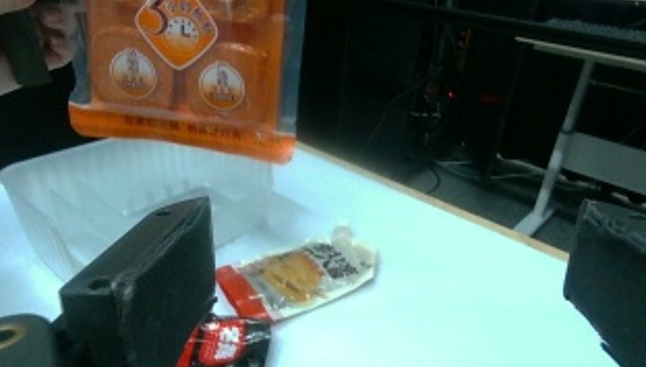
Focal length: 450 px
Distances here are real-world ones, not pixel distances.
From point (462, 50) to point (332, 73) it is 0.7 m.
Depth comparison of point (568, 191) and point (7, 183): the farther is point (568, 191).
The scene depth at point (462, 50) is 2.1 m.
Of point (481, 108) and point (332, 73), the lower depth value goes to point (332, 73).
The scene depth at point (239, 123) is 0.4 m.
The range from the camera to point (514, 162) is 2.2 m.
